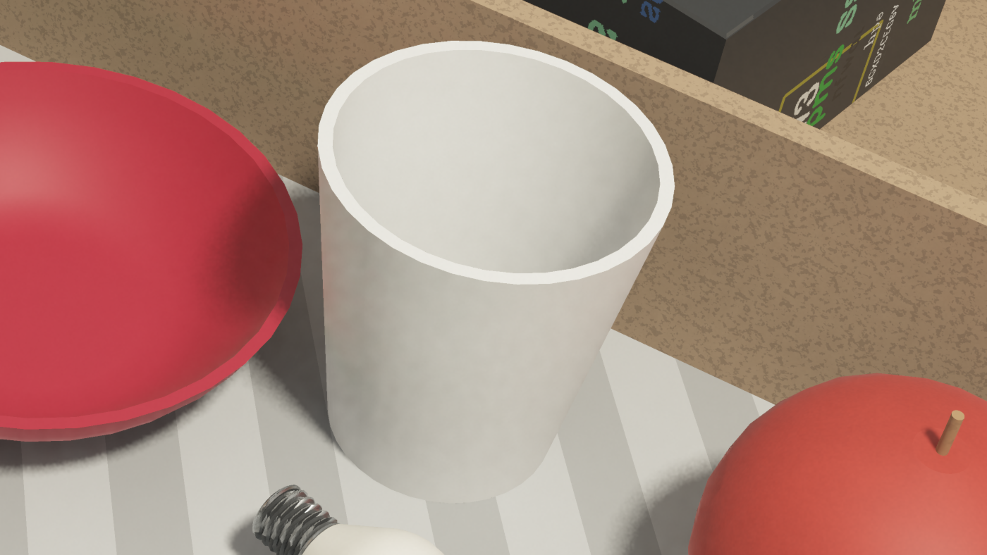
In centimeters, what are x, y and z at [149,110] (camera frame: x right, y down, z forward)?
(-8.1, -3.9, 54.4)

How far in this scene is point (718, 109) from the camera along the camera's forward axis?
0.501 metres

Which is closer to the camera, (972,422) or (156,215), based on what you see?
(972,422)

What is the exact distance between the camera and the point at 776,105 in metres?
0.576

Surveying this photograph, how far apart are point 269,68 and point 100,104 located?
0.135 ft

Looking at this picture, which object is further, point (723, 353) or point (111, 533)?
point (723, 353)

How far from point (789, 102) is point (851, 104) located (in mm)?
49

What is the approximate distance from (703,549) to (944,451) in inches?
2.02

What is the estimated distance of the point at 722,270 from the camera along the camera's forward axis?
52.7 centimetres

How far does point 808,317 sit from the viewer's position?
52.4cm

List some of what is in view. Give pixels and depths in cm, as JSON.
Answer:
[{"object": "cup", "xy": [486, 196], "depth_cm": 51.6}]

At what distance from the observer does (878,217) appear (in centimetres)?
49.9

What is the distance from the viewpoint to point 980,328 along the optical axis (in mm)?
504

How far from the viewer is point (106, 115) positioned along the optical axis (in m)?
0.546

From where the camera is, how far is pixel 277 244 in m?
0.519

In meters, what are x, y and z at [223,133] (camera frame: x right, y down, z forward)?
(-0.063, -0.034, 0.537)

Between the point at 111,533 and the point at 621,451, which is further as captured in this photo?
the point at 621,451
